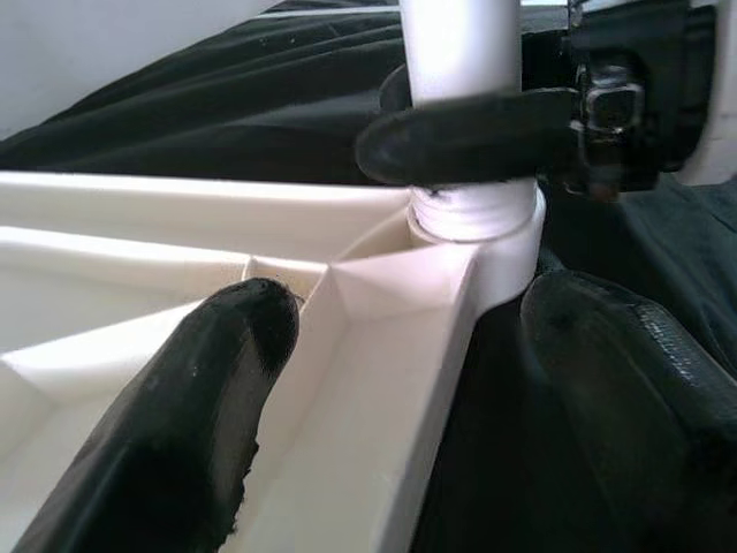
ok so the spot at [480, 89] and the spot at [476, 216], which one is further away from the camera in this shot
Answer: the spot at [476, 216]
Next, the distance between the spot at [631, 149] and the spot at [645, 334].
Answer: 8.5 cm
Which is farther out, the spot at [631, 149] or the spot at [594, 327]?
Answer: the spot at [631, 149]
Which one is deeper in the image, the spot at [411, 220] or the spot at [547, 339]?
Answer: the spot at [411, 220]
